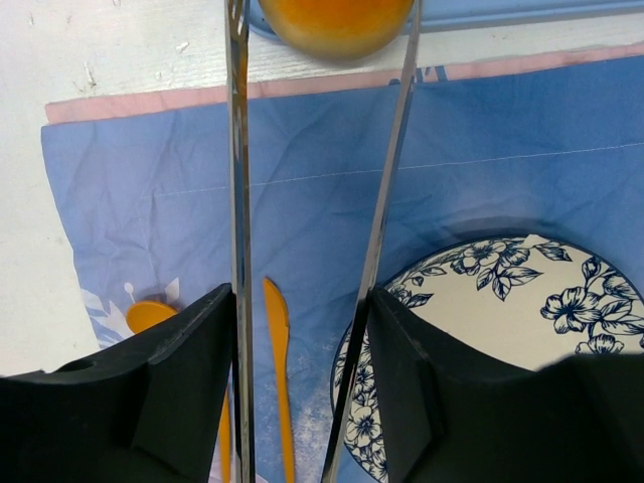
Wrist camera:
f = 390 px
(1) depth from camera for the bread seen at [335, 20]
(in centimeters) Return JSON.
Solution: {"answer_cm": 17.7}
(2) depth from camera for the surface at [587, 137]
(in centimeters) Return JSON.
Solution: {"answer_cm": 23.1}
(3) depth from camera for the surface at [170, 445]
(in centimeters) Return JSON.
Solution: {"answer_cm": 8.4}
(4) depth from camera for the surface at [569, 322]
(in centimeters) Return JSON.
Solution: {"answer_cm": 26.4}
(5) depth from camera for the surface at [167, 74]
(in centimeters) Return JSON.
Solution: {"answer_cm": 22.7}
